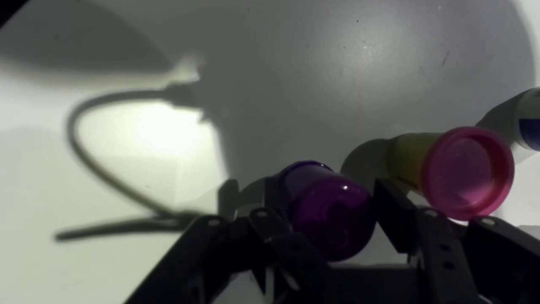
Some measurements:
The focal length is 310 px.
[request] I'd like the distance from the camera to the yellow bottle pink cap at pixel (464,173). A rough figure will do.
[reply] Around 17cm.
